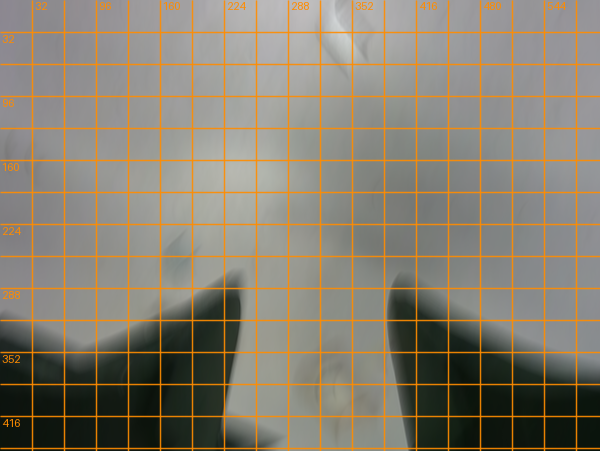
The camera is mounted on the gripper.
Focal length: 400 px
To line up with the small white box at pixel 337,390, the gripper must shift right.
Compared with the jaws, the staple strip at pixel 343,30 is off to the right.
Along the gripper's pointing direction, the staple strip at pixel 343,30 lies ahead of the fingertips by 11 cm.
